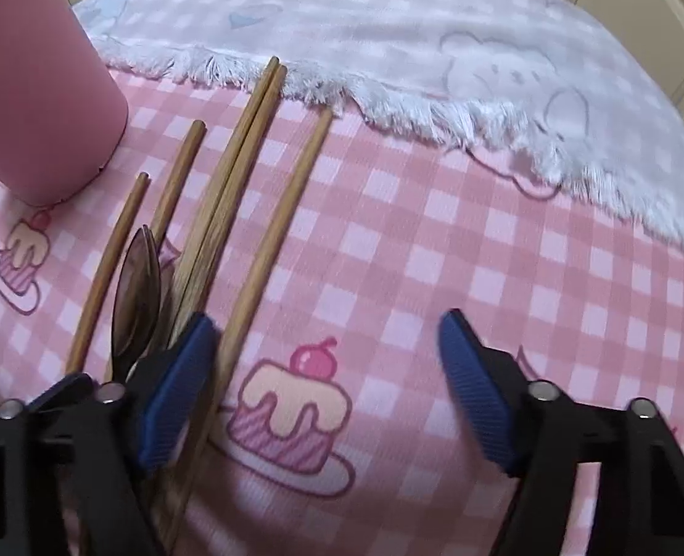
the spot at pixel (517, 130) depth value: 13.7 centimetres
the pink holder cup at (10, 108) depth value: 9.0 centimetres
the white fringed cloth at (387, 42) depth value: 16.2 centimetres
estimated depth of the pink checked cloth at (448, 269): 13.2 centimetres
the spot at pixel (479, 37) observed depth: 16.3 centimetres
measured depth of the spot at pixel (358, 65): 15.7 centimetres
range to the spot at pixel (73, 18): 10.0 centimetres
